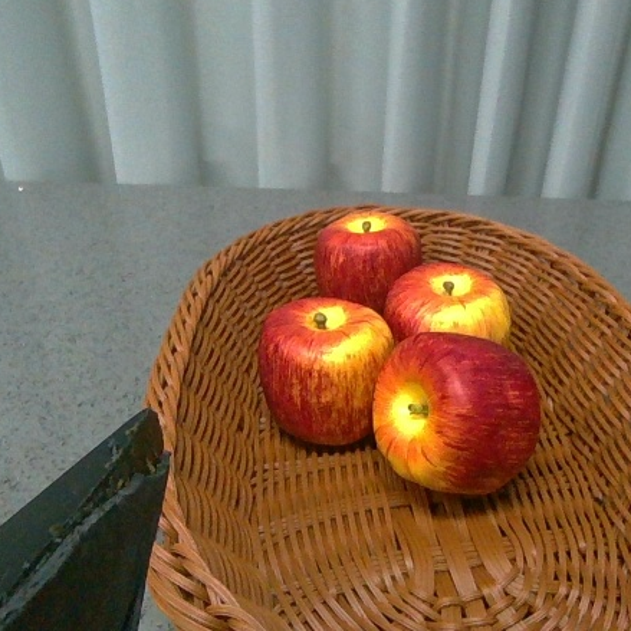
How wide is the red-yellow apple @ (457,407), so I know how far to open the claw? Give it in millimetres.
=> Edge to edge, the red-yellow apple @ (457,407) spans 69 millimeters.
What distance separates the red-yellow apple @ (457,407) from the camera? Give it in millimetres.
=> Looking through the camera, the red-yellow apple @ (457,407) is about 220 millimeters away.
